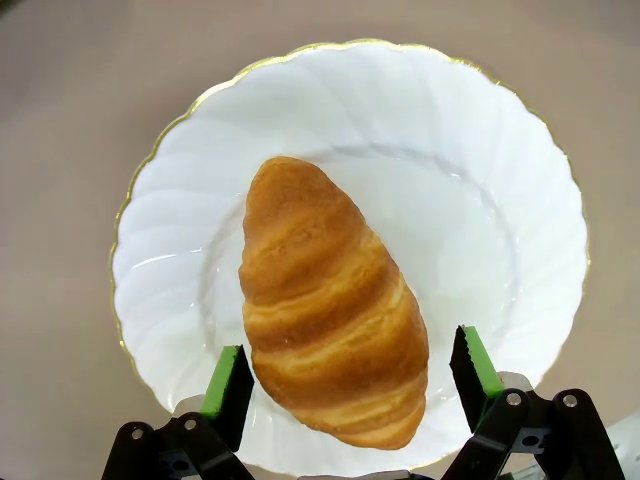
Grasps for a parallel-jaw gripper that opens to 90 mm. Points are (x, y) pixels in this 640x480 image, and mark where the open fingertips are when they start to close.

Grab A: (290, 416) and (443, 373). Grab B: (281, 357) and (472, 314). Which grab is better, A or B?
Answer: A

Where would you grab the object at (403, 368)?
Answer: [[234, 354], [443, 303]]

